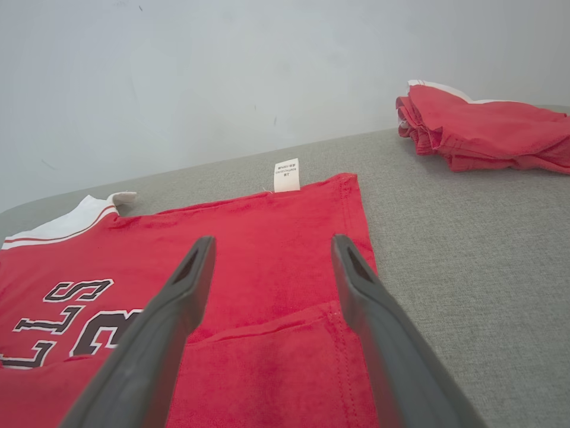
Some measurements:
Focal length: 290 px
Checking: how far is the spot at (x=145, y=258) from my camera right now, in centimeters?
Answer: 25.7 cm
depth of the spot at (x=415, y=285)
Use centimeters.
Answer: 18.2 cm
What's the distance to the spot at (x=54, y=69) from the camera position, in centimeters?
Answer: 56.3 cm
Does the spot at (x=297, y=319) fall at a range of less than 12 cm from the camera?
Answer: No
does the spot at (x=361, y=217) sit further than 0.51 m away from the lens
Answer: No
